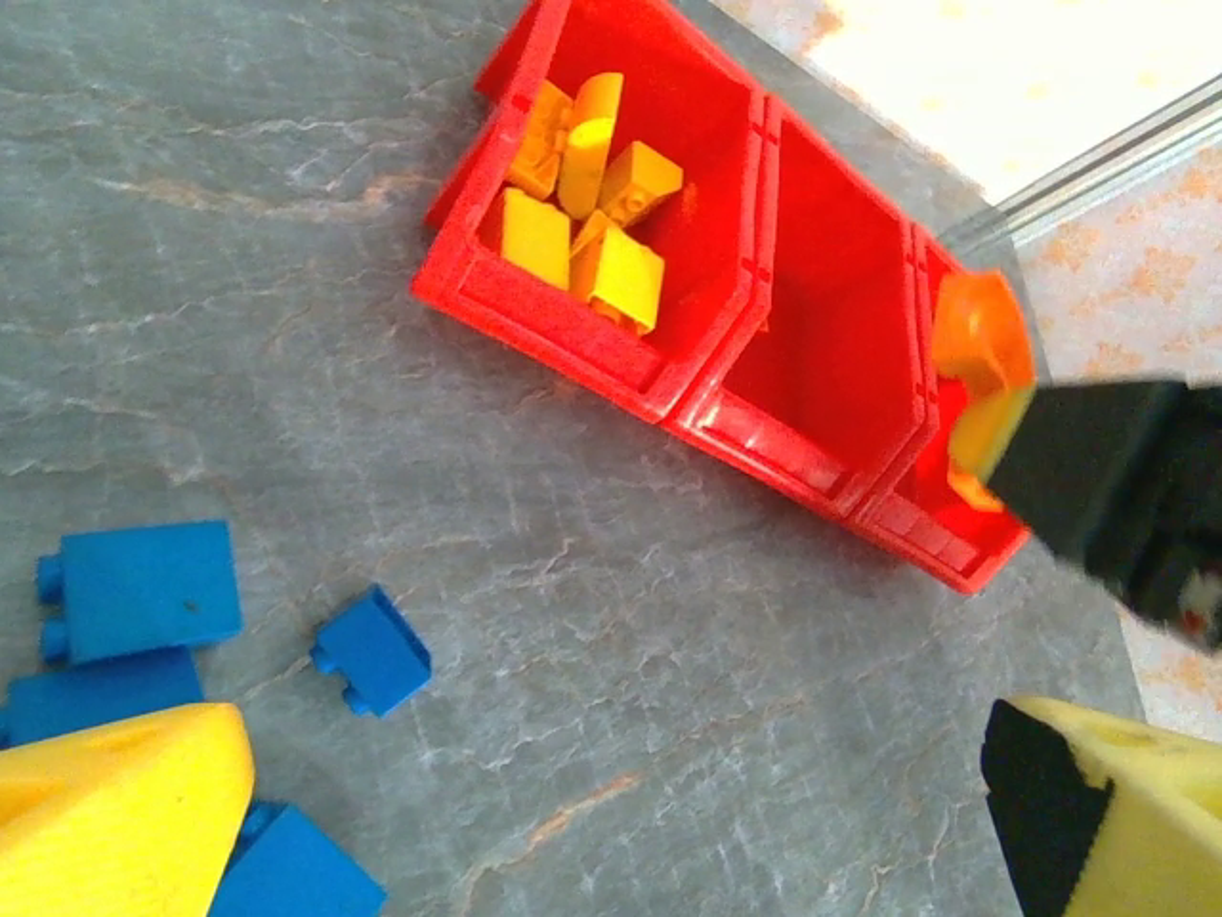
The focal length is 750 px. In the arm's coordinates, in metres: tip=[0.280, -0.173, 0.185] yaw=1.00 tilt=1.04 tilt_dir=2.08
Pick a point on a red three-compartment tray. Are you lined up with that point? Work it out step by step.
Red three-compartment tray: at (787, 363)
Where the gripper would land if lowered straight down: (248, 769)
Error right in the picture ≈ 0.258 m
Error up in the picture ≈ 0.225 m
Picture right, in the arm's axes = (cos(yaw), sin(yaw)) = (cos(1.00), sin(1.00)) = (0.540, 0.841)
Picture up, in the arm's axes = (-sin(yaw), cos(yaw)) = (-0.841, 0.540)
Move = error right · picture right + error up · picture up = 0.258 · (0.540, 0.841) + 0.225 · (-0.841, 0.540) = (-0.050, 0.338) m
New position = tip + move = (0.280, -0.173) + (-0.050, 0.338) = (0.230, 0.165) m
Distance to move = √((-0.050)² + 0.338²) = 0.342 m
Lined up (within 0.02 m)? 0.342 ≥ 0.02, so no
